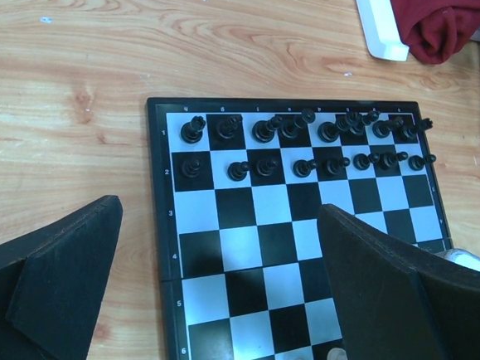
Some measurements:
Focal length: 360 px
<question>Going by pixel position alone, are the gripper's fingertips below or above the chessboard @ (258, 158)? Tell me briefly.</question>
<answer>The gripper's fingertips appear below the chessboard @ (258, 158) in the shot.</answer>
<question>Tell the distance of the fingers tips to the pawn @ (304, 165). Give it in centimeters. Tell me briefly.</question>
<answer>16.8 cm, roughly.</answer>
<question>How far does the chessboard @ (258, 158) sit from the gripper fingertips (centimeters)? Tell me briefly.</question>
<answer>Around 15.6 cm to the chessboard.</answer>
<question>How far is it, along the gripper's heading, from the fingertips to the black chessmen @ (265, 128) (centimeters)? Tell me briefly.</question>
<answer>That'd be 13.4 cm.</answer>
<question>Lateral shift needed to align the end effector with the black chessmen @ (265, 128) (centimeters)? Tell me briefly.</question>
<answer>Should be 3.7 cm to the right.</answer>
